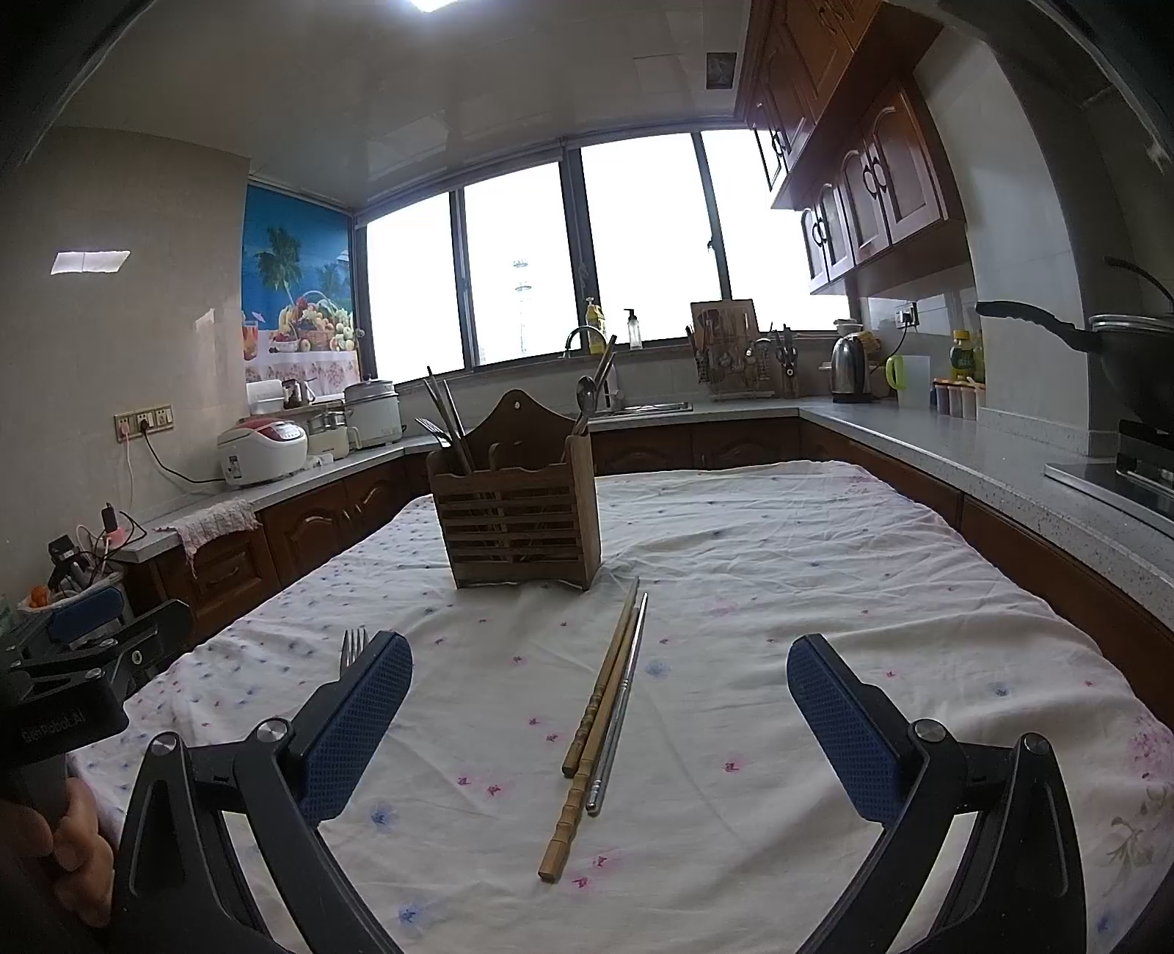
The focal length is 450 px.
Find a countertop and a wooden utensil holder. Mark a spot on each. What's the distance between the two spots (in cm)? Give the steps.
Countertop: pixel (976, 470), depth ~ 40.8 cm
Wooden utensil holder: pixel (518, 507), depth ~ 40.3 cm
Offset across the image ~ 54.2 cm
Depth offset = 40.8 - 40.3 = 0.5 cm
Straight-line distance = sqrt(offset across the image**2 + depth offset**2) = sqrt(54.2**2 + 0.5**2) = 54.2 cm
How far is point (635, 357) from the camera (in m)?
1.932
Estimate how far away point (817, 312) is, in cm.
183.8
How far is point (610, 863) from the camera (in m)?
0.142
